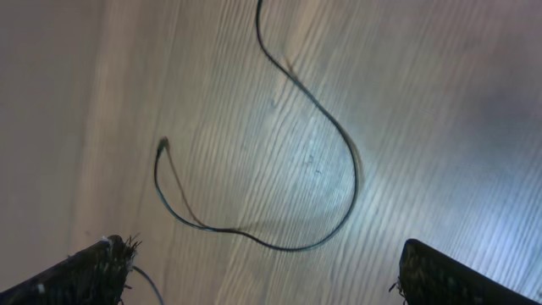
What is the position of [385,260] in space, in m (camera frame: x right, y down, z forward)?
(0.168, 0.157, 0.392)

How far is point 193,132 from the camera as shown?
1.559ft

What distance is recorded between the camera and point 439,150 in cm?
35.7

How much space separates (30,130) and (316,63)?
0.497m

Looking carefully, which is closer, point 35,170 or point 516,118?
point 516,118

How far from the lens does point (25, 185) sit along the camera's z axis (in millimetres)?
494

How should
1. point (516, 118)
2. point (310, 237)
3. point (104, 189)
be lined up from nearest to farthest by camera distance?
point (516, 118) → point (310, 237) → point (104, 189)

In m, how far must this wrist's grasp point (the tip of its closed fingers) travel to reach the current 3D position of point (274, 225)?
0.357

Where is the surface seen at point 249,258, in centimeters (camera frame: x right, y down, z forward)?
(-3.2, 18.1, 46.2)

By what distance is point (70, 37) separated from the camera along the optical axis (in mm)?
482

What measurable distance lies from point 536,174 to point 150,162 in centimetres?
57.2

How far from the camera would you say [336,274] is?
0.417 m

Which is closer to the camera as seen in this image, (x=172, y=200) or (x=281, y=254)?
(x=281, y=254)

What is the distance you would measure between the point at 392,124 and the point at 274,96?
6.83 inches

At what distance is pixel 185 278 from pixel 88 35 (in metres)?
0.489

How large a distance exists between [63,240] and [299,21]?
26.02 inches

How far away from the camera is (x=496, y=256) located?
13.68 inches

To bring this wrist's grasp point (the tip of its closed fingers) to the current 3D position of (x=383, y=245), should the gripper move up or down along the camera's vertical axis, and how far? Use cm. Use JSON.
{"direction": "down", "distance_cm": 10.0}

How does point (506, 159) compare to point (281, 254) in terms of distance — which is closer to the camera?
point (506, 159)

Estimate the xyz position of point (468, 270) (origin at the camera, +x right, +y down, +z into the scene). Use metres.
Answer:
(0.051, 0.031, 0.070)

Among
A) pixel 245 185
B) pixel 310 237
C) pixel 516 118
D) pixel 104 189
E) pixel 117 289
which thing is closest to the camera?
pixel 117 289

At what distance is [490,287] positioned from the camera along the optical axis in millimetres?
62

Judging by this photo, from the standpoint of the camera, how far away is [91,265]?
7.4cm

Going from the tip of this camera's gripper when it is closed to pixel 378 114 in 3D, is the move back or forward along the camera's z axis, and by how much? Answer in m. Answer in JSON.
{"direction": "forward", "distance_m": 0.282}

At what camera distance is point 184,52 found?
467 millimetres

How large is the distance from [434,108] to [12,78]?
623mm

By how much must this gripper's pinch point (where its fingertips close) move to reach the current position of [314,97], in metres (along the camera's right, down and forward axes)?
(0.068, -0.113, 0.308)
